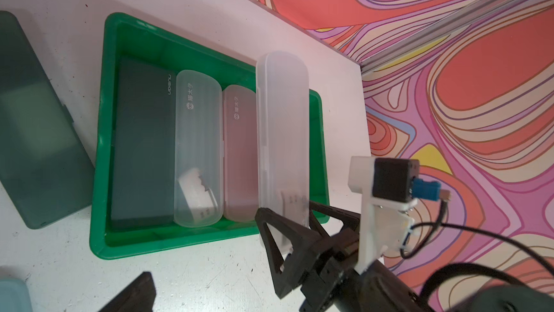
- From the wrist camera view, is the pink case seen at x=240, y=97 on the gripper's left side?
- Yep
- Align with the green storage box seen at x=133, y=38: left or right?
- Left
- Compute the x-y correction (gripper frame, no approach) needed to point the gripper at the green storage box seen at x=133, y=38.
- Left 149mm / up 96mm
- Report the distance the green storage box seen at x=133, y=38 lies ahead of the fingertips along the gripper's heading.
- Around 231mm
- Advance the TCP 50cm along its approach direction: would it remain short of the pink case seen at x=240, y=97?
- Nope
